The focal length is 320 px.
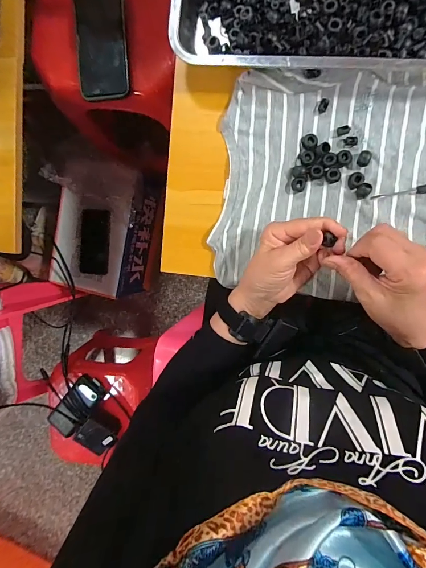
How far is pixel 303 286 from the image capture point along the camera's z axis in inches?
15.82

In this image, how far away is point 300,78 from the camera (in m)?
0.37

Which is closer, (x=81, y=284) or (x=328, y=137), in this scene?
(x=328, y=137)

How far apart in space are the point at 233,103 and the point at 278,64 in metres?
0.07

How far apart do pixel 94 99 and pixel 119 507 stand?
21.68 inches

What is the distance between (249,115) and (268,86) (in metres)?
0.04

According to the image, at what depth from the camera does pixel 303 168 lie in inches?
14.92

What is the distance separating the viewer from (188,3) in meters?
0.38

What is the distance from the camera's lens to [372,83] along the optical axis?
361 millimetres

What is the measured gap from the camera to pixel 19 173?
0.52m

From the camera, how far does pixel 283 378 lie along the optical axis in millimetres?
338

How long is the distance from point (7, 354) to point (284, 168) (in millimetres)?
721

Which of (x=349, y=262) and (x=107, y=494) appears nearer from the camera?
(x=107, y=494)

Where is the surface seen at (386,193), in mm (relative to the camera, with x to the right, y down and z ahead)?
(201, -104, 371)

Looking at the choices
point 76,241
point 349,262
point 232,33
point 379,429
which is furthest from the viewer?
point 76,241

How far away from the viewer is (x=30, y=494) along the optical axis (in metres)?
1.21

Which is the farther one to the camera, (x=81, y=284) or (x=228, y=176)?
(x=81, y=284)

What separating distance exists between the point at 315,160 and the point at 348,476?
320 millimetres

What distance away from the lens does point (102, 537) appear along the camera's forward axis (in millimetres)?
251

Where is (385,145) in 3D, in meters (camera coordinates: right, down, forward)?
(0.199, -0.159, 0.370)

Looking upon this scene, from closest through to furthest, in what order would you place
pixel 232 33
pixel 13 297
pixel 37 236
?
pixel 232 33, pixel 13 297, pixel 37 236

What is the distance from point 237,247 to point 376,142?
20.0 centimetres

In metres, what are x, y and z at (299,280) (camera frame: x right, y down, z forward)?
(0.103, -0.004, 0.382)
